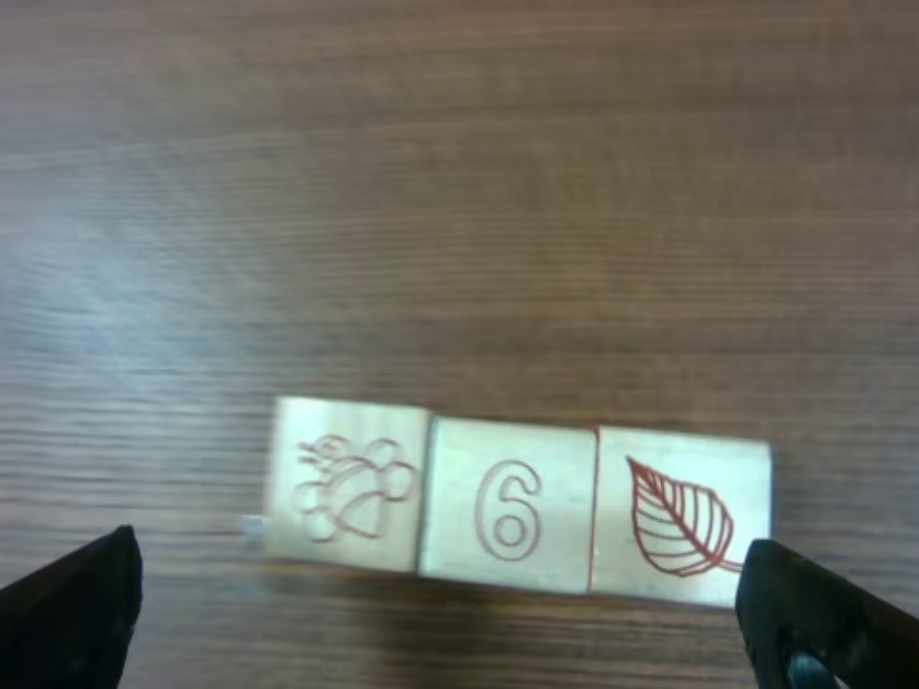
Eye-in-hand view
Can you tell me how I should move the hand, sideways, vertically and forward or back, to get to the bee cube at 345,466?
1.8 cm to the left, 0.2 cm up, 2.4 cm forward
